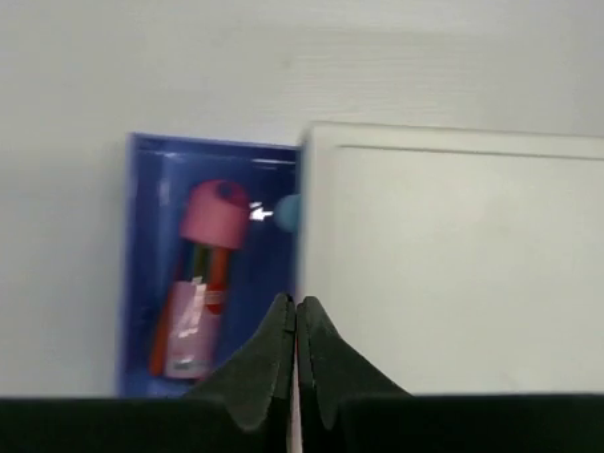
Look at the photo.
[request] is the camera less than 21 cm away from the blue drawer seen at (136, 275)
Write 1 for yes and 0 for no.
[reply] 0
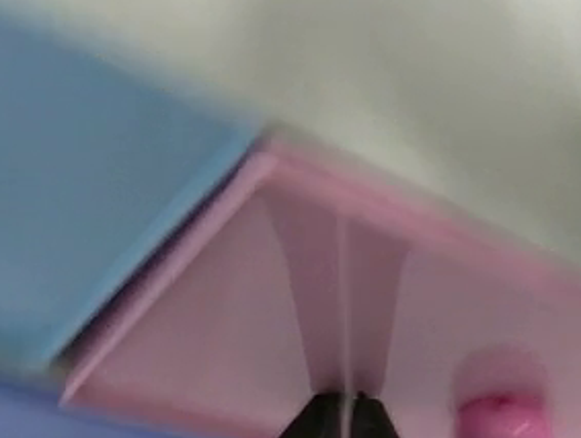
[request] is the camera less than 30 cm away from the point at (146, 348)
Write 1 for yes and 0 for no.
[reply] 1
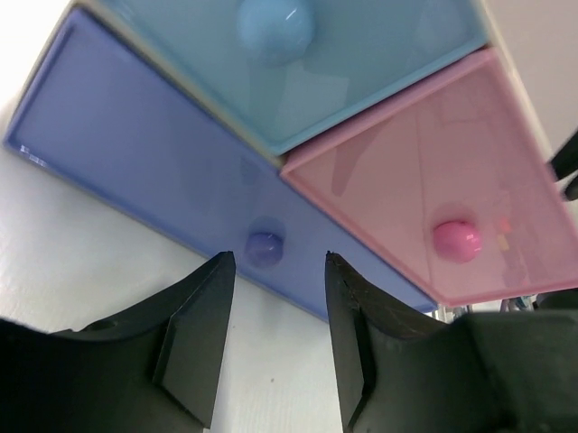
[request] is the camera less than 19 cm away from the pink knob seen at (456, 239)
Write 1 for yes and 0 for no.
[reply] 1
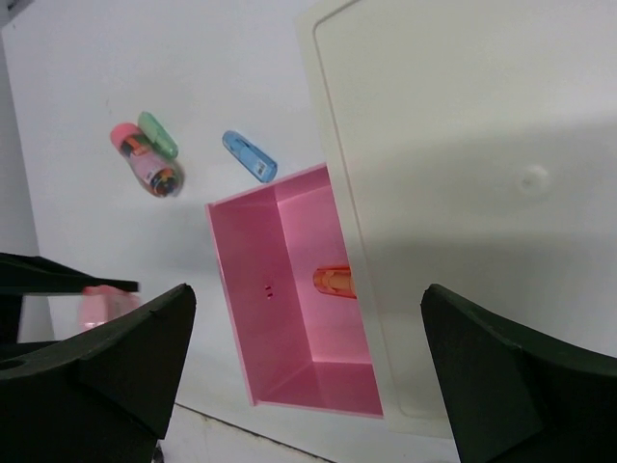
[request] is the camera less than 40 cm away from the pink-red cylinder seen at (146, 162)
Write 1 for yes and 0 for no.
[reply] 0
